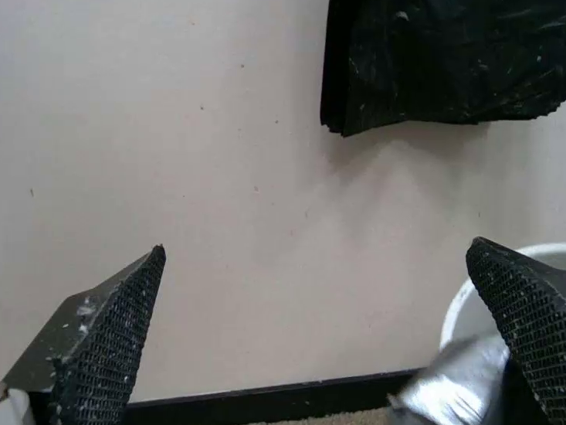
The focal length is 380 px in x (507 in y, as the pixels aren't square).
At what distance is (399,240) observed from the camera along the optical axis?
2.011 feet

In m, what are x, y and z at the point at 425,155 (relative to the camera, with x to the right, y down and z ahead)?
(0.220, -0.066, 0.579)

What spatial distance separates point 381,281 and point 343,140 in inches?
7.69

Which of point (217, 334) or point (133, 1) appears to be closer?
point (133, 1)

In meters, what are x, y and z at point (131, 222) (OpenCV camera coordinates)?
(-0.232, 0.011, 0.579)

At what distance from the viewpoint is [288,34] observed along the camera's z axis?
52.5 cm

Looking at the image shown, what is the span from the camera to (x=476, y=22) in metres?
0.365

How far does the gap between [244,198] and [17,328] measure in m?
0.409

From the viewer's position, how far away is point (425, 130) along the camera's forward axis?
567 millimetres

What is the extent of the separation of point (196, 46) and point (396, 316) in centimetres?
45.9

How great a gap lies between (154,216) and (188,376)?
22.4 cm

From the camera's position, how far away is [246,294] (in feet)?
2.042

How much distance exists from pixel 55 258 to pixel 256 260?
0.313m

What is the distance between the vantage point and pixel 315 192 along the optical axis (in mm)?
586

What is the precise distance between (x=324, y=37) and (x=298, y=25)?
1.52 inches

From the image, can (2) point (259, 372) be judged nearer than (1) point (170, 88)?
No

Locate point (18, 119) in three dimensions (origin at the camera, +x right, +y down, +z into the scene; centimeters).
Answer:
(-37.5, -9.9, 53.3)

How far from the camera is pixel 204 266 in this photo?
605 mm

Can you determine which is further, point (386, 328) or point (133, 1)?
point (386, 328)

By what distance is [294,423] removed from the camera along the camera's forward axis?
2.194 feet

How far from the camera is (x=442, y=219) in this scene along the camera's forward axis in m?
0.607
